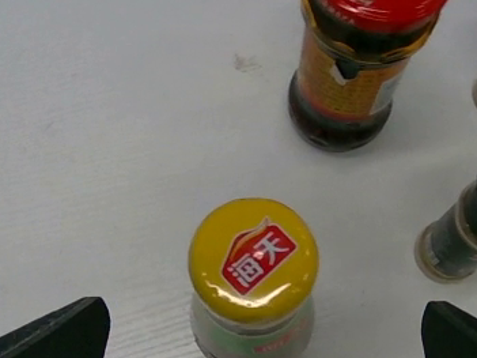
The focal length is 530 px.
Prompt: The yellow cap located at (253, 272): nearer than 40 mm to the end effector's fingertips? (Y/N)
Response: Y

